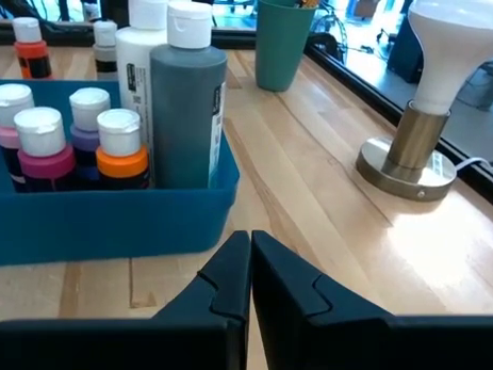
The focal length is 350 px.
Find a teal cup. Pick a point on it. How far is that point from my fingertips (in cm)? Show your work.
Where the fingertips would meet: at (256, 249), depth ≈ 10.9 cm
Teal cup: at (284, 46), depth ≈ 49.8 cm
Ahead = object depth − fingertip depth = 49.8 − 10.9 = 38.9 cm
Right of the fingertips ≈ 7.8 cm
Down from the fingertips ≈ -22.6 cm
Distance = √(ahead² + right² + down²) = √(38.9² + 7.8² + (-22.6)²) = 45.7 cm
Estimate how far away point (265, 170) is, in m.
0.368
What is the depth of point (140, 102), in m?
0.255
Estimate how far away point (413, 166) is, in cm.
35.4
